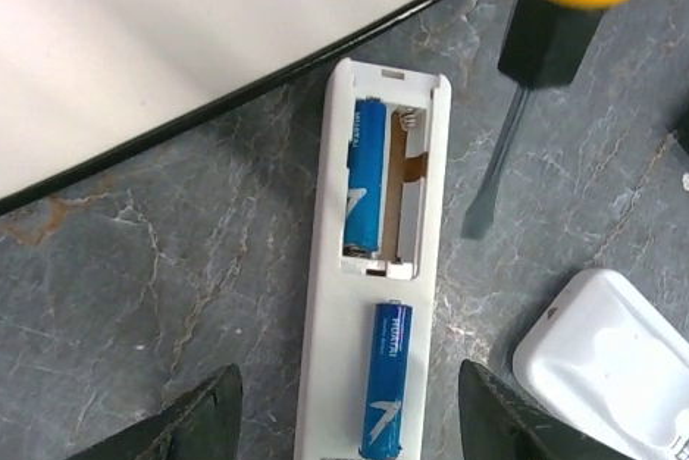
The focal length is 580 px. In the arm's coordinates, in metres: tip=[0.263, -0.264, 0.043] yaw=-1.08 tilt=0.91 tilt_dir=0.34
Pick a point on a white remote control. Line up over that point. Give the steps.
White remote control: pixel (370, 319)
Spot straight below the gripper: (339, 375)
Error right in the picture ≈ 0.008 m
Error up in the picture ≈ 0.016 m
Picture right, in the arm's axes = (cos(yaw), sin(yaw)) = (cos(-1.08), sin(-1.08)) = (0.471, -0.882)
Picture up, in the arm's axes = (-sin(yaw), cos(yaw)) = (0.882, 0.471)
Move = error right × picture right + error up × picture up = 0.008 × (0.471, -0.882) + 0.016 × (0.882, 0.471) = (0.018, 0.000) m
Goal = tip + move = (0.263, -0.264) + (0.018, 0.000) = (0.281, -0.264) m
Length of the move = √(0.018² + 0.000²) = 0.018 m
Lined up to begin with (within 0.02 m)? 0.018 < 0.02, so yes
